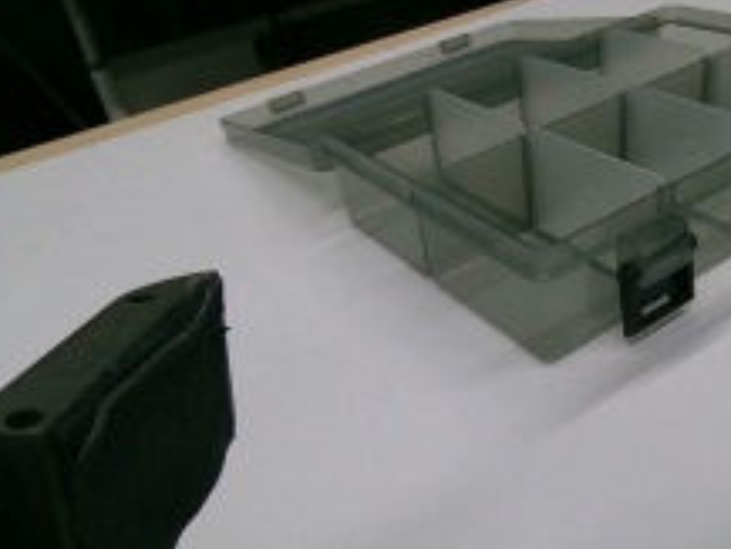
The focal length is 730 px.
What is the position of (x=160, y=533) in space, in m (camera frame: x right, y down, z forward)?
(-0.022, 0.028, 0.081)

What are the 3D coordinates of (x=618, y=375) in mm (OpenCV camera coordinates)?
(70, 28, 194)

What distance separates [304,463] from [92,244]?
0.610ft

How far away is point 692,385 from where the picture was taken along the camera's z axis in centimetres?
18.4

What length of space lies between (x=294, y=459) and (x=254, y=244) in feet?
0.427

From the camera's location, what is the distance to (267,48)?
57.95 inches

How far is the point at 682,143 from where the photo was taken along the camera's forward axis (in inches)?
9.77

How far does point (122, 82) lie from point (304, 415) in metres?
1.472

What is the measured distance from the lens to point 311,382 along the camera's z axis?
22.2cm

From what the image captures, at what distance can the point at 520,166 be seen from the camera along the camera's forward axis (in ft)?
0.840

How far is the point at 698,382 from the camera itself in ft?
0.609

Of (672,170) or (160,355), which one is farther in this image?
(672,170)

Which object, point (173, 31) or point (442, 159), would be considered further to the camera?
point (173, 31)

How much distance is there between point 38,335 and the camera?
0.914 ft

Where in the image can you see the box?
[611,159]

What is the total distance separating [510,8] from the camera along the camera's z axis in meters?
0.551

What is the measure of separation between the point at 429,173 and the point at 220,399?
23.5 cm

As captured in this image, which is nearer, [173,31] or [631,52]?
[631,52]
